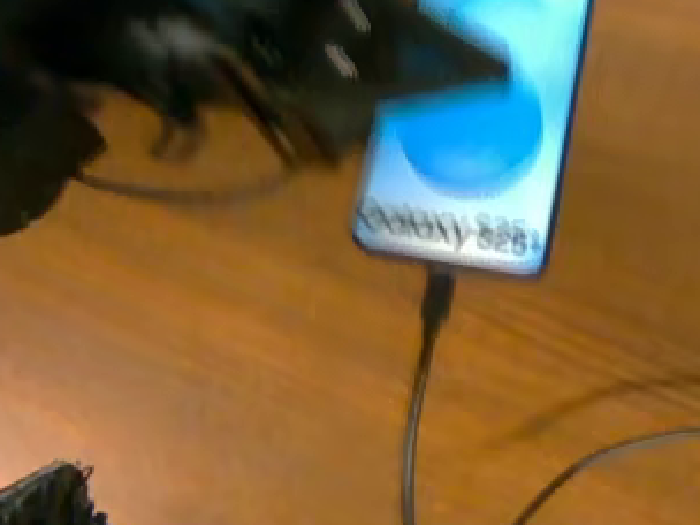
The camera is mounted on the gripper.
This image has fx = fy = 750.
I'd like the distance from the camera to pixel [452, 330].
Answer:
49.2 centimeters
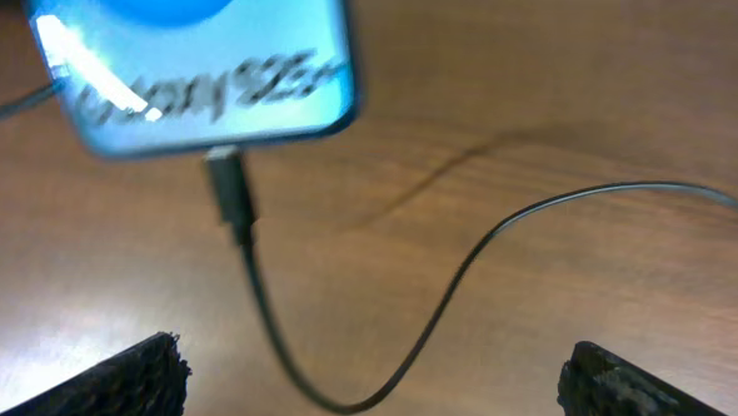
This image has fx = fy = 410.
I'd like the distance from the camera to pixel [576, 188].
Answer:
31.5 centimeters
